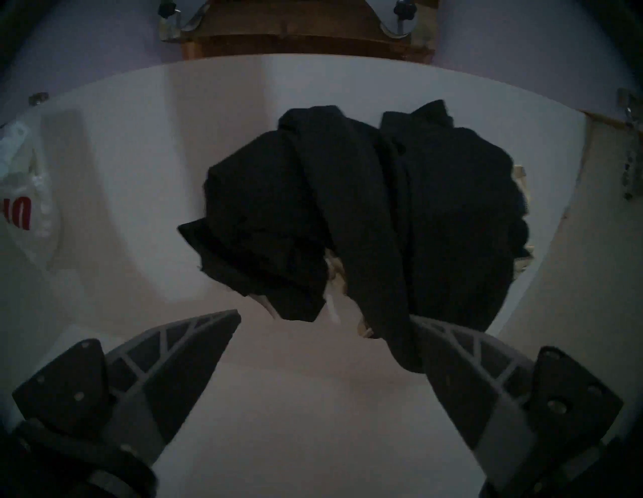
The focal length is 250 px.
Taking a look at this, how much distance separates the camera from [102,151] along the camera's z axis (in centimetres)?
28.3

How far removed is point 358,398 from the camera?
443 millimetres

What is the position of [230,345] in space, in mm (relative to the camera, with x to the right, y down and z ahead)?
(-176, 193, 464)

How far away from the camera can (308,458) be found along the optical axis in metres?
0.347

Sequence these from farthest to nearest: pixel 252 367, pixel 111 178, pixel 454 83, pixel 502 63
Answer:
pixel 502 63
pixel 252 367
pixel 111 178
pixel 454 83

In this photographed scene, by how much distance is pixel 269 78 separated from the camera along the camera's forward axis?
0.754 ft

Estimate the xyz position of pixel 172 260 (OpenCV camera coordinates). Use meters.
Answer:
(-0.233, 0.020, 0.368)

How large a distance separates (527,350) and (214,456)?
524mm

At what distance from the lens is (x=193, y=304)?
1.363 feet

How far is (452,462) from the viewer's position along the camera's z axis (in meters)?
0.332

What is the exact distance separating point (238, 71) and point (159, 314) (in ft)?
1.459

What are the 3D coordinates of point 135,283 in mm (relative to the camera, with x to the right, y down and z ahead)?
(-335, 65, 408)

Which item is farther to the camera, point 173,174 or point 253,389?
point 253,389

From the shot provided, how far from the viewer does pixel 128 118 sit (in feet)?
0.848

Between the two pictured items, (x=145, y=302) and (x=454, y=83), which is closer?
(x=454, y=83)

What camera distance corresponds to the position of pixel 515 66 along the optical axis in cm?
65.4

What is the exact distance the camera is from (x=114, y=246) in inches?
14.54

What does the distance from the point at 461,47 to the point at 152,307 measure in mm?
1139

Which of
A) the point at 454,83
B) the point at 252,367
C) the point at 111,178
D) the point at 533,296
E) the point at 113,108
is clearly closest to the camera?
the point at 454,83

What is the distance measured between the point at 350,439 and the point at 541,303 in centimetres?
37.3

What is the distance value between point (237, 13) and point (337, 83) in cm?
84.7

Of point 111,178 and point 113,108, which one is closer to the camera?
point 113,108

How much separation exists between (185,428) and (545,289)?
2.038 feet
